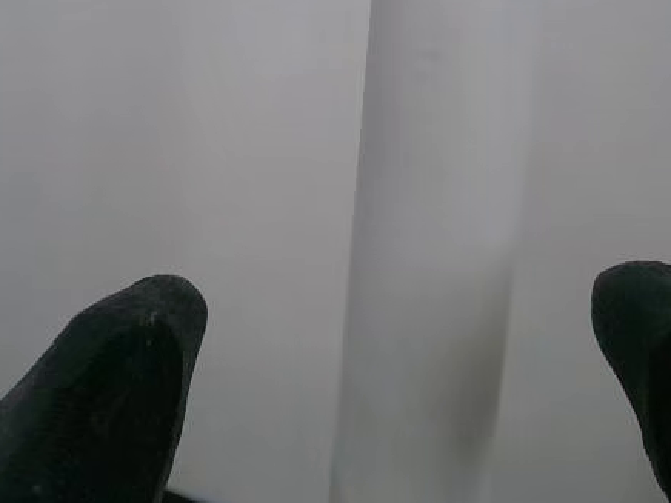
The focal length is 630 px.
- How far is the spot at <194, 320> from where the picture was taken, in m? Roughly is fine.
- 0.10 meters
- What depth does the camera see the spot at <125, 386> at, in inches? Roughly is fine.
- 3 inches
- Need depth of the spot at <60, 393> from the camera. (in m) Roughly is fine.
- 0.07 meters
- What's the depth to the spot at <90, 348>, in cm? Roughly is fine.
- 7 centimeters
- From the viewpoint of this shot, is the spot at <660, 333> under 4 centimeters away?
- No
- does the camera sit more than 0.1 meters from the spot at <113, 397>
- No
